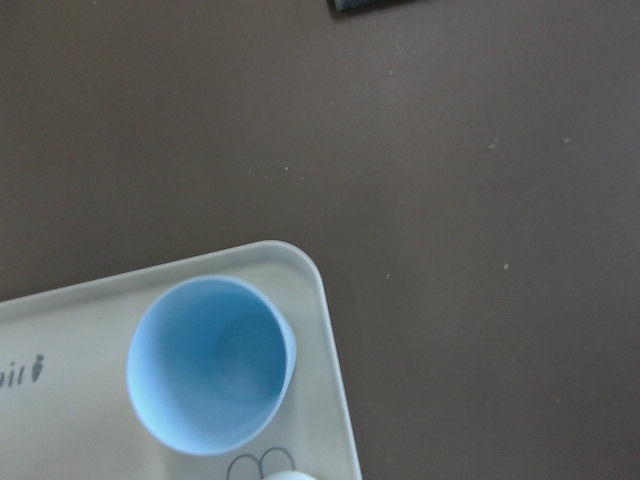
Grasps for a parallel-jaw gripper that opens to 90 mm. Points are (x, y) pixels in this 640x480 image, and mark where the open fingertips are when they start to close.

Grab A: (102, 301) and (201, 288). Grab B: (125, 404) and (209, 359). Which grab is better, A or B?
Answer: B

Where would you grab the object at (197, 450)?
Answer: [[186, 278], [226, 456]]

